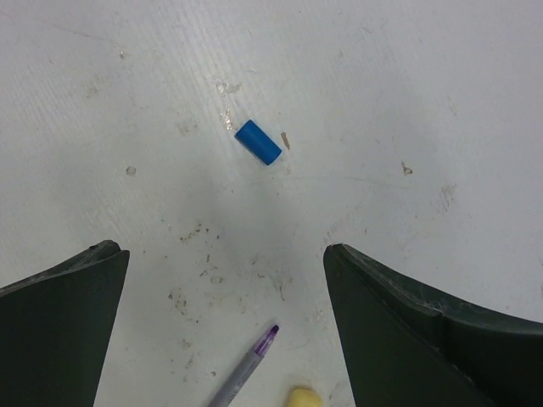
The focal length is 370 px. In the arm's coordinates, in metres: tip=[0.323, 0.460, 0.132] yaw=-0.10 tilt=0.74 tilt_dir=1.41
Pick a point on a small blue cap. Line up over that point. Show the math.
Small blue cap: at (250, 135)
Spot straight below the gripper: (216, 207)
Gap right in the image ≈ 0.022 m
Gap up in the image ≈ 0.050 m
Image right, in the arm's axes = (cos(yaw), sin(yaw)) = (cos(-0.10), sin(-0.10)) = (0.995, -0.100)
Image up, in the arm's axes = (-sin(yaw), cos(yaw)) = (0.100, 0.995)
Move = gap right * image right + gap up * image up = 0.022 * (0.995, -0.100) + 0.050 * (0.100, 0.995) = (0.027, 0.048) m
Target = tip + move = (0.323, 0.460) + (0.027, 0.048) = (0.350, 0.508) m
Distance to move = sqrt(0.027^2 + 0.048^2) = 0.055 m
Lined up already (within 0.02 m)? 0.055 >= 0.02, so no
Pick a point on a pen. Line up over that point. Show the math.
Pen: at (248, 365)
Spot straight below the gripper: (216, 207)
Gap right in the image ≈ 0.023 m
Gap up in the image ≈ -0.120 m
Image right, in the arm's axes = (cos(yaw), sin(yaw)) = (cos(-0.10), sin(-0.10)) = (0.995, -0.100)
Image up, in the arm's axes = (-sin(yaw), cos(yaw)) = (0.100, 0.995)
Move = gap right * image right + gap up * image up = 0.023 * (0.995, -0.100) + (-0.120) * (0.100, 0.995) = (0.011, -0.122) m
Target = tip + move = (0.323, 0.460) + (0.011, -0.122) = (0.334, 0.338) m
Distance to move = sqrt(0.011^2 + (-0.122)^2) = 0.122 m
Lined up already (within 0.02 m)? 0.122 >= 0.02, so no
